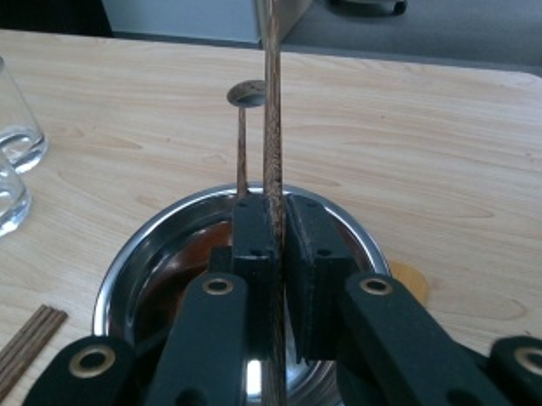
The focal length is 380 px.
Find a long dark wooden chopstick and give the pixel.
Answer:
(272, 98)

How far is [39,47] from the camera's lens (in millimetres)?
507

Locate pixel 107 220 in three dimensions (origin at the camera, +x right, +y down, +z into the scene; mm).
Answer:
(-123, 13, 276)

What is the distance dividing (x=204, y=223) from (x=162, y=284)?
0.041 m

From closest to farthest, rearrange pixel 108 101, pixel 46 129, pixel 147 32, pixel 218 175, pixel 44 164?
pixel 218 175 → pixel 44 164 → pixel 46 129 → pixel 108 101 → pixel 147 32

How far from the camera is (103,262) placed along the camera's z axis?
0.250 m

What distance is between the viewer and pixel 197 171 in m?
0.302

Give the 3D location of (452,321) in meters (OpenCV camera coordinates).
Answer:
(0.095, 0.062, 0.206)

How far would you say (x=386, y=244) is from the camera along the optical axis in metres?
0.241

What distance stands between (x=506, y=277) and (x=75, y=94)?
16.87 inches

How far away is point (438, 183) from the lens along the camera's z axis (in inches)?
10.68

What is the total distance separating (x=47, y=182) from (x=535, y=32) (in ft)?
5.954

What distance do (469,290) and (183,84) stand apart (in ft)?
1.055

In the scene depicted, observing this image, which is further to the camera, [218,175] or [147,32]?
[147,32]

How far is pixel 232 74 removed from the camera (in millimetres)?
401

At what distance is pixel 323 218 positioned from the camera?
0.093 metres

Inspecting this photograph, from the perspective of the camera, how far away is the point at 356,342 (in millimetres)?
65

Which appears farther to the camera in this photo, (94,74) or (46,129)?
(94,74)
